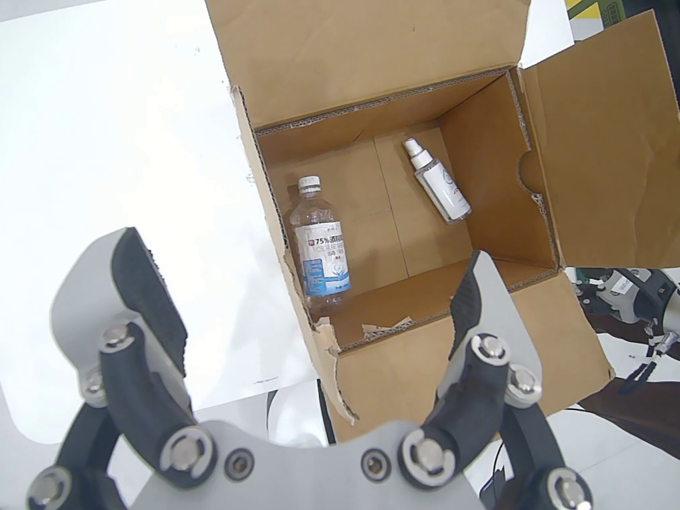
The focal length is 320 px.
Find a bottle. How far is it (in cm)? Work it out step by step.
Location: (431, 175)
Edges: (408, 138), (461, 219)
Size in pixels = √((461 − 408)² + (219 − 138)²) = 97 px
Real size ≈ 14.1 cm
Depth = focal length × real size ÷ size in pixels = 320 × 14.1 ÷ 97 = 46.5 cm
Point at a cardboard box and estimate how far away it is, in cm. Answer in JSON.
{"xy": [348, 54], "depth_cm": 28.5}
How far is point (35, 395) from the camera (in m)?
0.43
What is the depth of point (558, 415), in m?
1.28
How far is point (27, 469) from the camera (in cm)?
98.3
